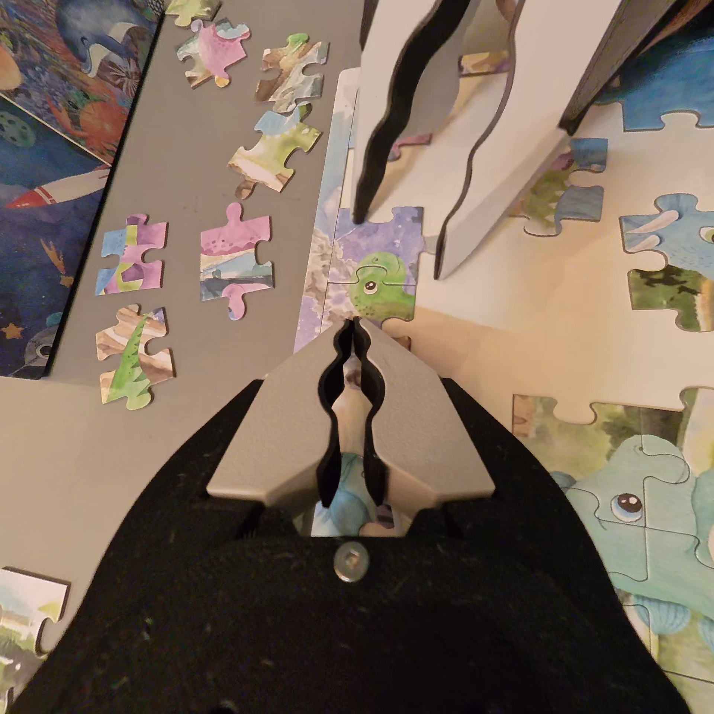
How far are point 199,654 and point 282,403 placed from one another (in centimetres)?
5.4

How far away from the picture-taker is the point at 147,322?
0.585 ft

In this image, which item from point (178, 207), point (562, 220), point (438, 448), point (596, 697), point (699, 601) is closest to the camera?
point (596, 697)

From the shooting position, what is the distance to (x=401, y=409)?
0.086 metres

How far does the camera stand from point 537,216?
0.147m

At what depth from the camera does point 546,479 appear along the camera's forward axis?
0.067m

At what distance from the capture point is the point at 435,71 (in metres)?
0.127

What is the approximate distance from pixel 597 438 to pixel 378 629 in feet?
0.412

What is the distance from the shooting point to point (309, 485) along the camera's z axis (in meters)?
0.068

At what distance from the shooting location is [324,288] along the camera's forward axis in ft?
0.532

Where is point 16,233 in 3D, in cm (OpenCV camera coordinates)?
(-19.3, -7.0, 17.0)

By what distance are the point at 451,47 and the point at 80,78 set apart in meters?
0.233

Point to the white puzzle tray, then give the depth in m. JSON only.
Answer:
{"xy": [502, 328], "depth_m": 0.140}

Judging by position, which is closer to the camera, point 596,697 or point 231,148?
point 596,697

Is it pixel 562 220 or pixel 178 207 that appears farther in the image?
pixel 178 207

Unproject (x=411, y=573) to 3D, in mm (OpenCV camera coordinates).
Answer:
(9, 35, 49)

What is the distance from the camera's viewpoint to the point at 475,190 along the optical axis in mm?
110

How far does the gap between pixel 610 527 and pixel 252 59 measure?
1.105ft
